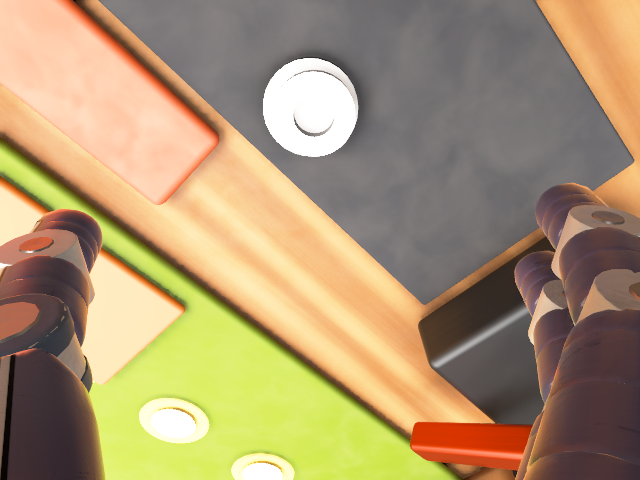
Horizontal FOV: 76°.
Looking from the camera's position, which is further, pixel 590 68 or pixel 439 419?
pixel 439 419

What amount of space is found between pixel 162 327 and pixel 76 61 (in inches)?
8.75

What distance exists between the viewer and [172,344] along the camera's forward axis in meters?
0.393

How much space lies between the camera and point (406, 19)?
26.3 centimetres

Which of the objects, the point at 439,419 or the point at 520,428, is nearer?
the point at 520,428

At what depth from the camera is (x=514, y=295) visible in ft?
1.060

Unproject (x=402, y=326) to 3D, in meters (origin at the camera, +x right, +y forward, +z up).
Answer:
(0.080, 0.397, -0.084)

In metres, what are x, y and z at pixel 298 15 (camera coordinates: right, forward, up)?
(-0.014, 0.262, 0.145)

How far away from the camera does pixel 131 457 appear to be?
482 millimetres

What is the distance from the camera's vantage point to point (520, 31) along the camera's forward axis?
265mm

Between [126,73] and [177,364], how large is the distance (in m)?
0.271

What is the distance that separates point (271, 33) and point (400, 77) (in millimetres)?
91

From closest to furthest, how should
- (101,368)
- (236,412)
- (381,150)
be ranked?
(381,150) → (101,368) → (236,412)

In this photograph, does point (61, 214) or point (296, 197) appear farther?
point (296, 197)

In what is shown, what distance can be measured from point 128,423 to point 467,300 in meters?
0.385

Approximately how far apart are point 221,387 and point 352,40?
0.346 metres

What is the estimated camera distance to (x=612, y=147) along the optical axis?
30.2 centimetres

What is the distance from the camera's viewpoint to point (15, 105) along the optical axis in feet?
0.978

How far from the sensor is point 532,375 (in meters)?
0.343

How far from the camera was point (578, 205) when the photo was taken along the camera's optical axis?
0.345ft

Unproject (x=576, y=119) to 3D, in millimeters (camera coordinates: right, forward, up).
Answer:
(184, 292, 87)

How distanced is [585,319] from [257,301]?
33.4 centimetres

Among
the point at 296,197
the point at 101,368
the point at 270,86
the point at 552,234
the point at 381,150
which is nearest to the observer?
the point at 552,234
